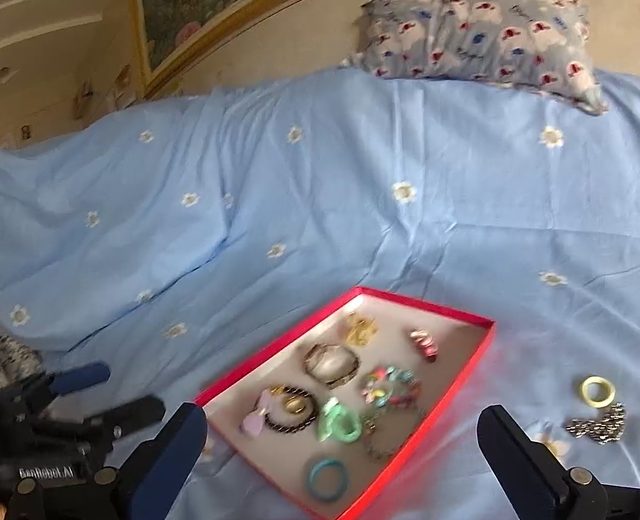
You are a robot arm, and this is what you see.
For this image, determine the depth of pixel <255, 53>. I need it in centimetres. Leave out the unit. 106.2
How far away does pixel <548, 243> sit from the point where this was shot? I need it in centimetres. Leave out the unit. 46.5
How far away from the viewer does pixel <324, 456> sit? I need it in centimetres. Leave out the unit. 25.1
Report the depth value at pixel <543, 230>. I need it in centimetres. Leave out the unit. 48.3
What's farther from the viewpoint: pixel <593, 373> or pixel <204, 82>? pixel <204, 82>
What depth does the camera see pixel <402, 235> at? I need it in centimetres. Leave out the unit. 63.3
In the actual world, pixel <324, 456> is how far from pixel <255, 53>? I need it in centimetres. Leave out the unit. 128.7
